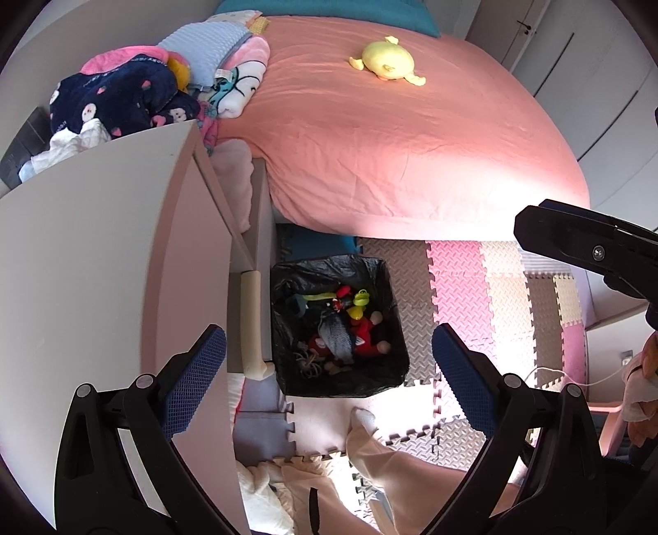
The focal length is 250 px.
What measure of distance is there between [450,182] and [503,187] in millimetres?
216

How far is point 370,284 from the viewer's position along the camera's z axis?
76.2 centimetres

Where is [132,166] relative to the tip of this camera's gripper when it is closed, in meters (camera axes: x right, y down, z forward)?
(-0.148, -0.107, 0.006)

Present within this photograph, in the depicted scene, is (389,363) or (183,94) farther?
(389,363)

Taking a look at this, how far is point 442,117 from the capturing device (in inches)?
25.12

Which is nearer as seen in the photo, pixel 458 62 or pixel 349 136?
pixel 349 136

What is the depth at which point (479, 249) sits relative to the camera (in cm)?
100.7

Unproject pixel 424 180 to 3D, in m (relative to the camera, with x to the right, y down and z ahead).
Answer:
(0.258, -0.225, 0.642)

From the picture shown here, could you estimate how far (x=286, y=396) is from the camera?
74.1 centimetres

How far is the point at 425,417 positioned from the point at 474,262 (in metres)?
0.67

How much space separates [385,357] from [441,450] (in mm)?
517

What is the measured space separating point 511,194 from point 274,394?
3.386 feet

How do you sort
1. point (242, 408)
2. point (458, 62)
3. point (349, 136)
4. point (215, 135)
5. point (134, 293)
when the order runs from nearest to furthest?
point (134, 293), point (215, 135), point (349, 136), point (242, 408), point (458, 62)

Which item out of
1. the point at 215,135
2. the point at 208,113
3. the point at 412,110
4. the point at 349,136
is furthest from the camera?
the point at 412,110

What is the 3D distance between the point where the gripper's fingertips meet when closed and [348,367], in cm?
63.9

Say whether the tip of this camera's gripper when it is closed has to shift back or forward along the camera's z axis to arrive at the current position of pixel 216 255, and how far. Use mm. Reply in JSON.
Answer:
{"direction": "forward", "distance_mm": 116}

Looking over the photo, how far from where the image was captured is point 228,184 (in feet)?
1.48

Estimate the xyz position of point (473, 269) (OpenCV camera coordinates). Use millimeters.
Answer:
(610, 29, 965)

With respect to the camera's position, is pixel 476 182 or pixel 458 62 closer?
pixel 476 182

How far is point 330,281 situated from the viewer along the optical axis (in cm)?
73.0

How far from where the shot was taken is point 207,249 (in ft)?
0.71

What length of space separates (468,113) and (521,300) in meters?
0.85

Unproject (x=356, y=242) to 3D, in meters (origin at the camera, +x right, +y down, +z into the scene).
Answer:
(0.099, -0.077, 0.959)

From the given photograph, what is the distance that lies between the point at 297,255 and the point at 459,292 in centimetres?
65.4

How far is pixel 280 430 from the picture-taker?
2.282ft

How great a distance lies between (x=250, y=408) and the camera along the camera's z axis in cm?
71.3

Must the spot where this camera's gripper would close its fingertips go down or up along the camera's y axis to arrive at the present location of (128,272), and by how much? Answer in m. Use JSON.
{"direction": "up", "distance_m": 0.029}
